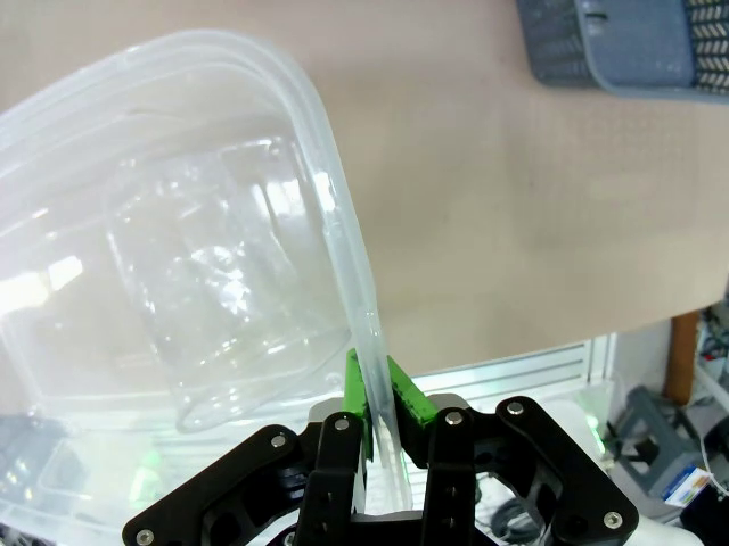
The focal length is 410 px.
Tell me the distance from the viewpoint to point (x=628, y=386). About 154.0 cm
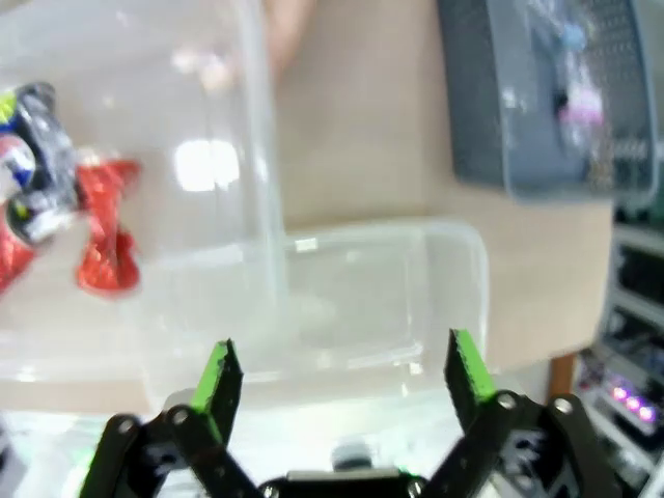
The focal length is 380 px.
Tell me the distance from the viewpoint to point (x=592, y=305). About 46.9 cm
